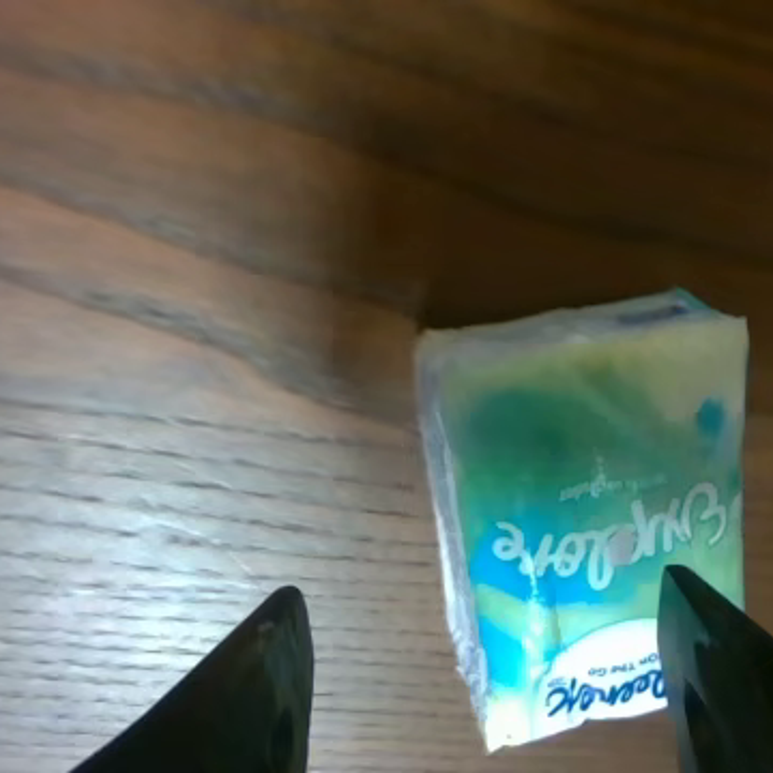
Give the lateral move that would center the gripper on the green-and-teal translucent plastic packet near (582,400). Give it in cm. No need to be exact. 2 cm right
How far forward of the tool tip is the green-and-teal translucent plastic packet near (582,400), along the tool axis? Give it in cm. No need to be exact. approx. 3 cm
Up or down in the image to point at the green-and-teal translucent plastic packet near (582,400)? up
